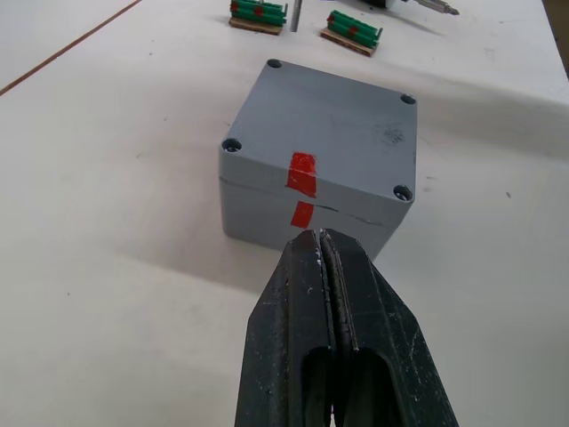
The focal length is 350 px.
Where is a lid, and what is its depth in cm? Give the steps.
Location: (333, 124)
Endpoints: (237, 117), (414, 163)
Size in the image = sqrt((414 - 237)^2 + (163 - 117)^2) = 183 px
Actual size ≈ 7.4 cm
Depth = focal length * actual size / size in the image = 350 * 7.4 / 183 = 14.2 cm
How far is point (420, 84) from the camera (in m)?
0.28
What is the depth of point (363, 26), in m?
0.29
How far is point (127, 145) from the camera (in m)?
0.19
